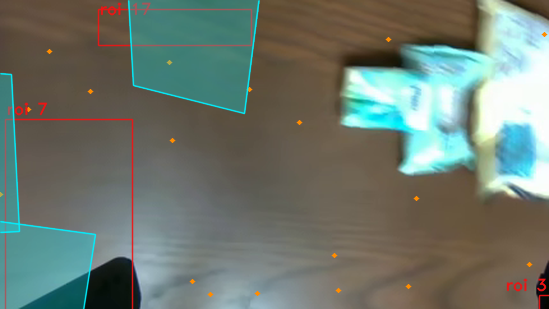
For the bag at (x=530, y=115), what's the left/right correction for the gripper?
Compared with the fingertips, the bag at (x=530, y=115) sits off to the side by 190 mm right.
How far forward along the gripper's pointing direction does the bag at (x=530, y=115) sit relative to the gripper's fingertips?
In the pointing direction, the distance still to close between the jaws and the bag at (x=530, y=115) is 301 mm.
